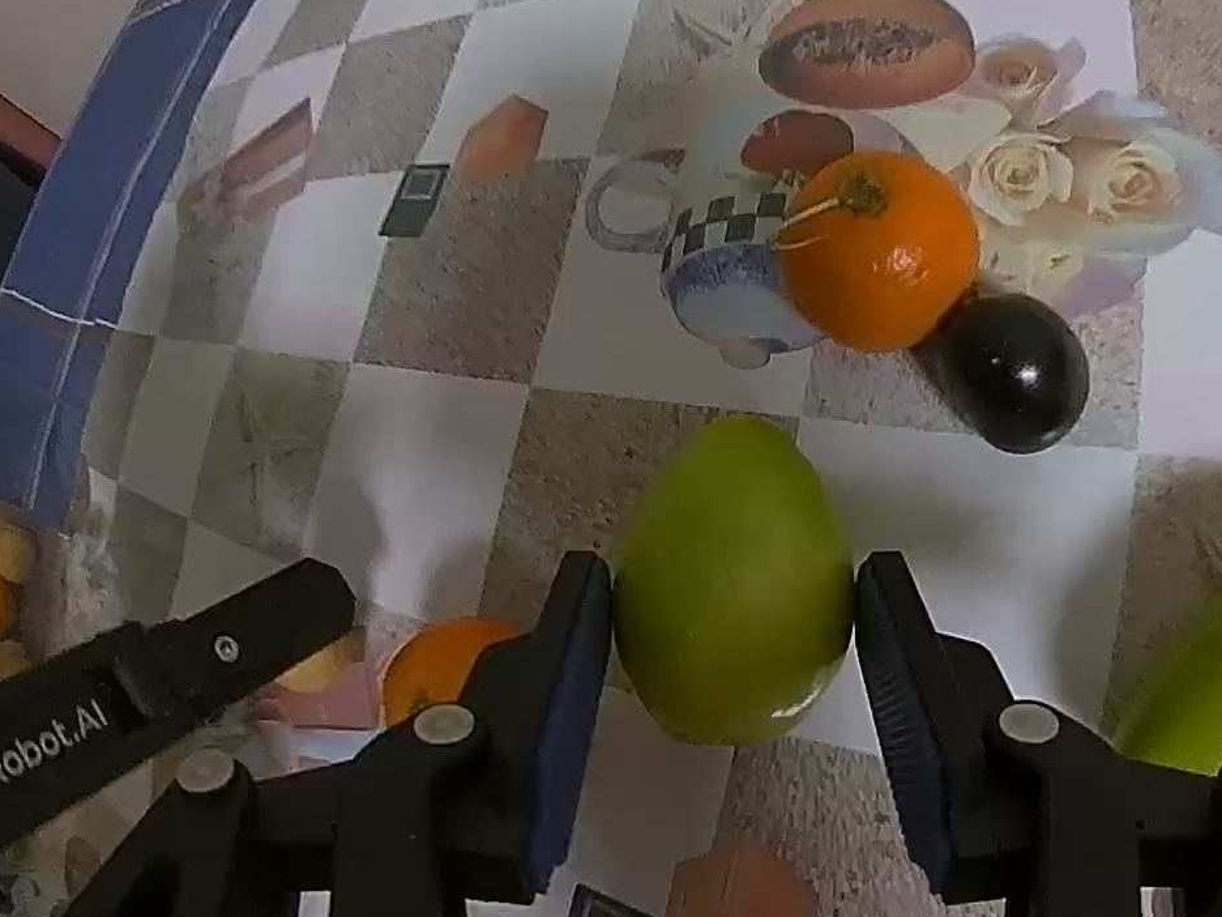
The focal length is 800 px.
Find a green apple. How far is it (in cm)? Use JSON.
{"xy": [731, 593], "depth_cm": 10.7}
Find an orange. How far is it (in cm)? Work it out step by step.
Location: (876, 246)
Endpoints: (811, 323), (939, 173)
Size in pixels = √((939 - 811)² + (323 - 173)²) = 197 px
Physical size ≈ 3.5 cm
Depth = focal length · physical size / size in pixels = 800 · 3.5 / 197 = 14.2 cm
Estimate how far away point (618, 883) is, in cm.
13.9
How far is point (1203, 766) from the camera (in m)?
0.090
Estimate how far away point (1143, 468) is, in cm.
13.2
